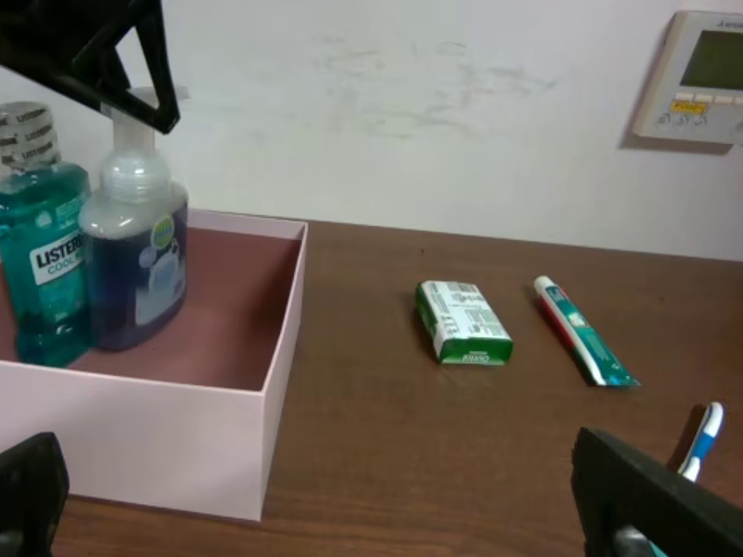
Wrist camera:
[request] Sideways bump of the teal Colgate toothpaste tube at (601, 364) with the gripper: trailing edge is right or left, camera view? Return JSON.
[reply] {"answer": "left"}
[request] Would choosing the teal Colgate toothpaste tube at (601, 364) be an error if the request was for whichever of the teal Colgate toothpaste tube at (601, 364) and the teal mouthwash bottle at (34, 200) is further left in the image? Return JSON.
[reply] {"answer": "yes"}
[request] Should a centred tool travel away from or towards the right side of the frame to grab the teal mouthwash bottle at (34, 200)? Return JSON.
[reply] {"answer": "away from"}
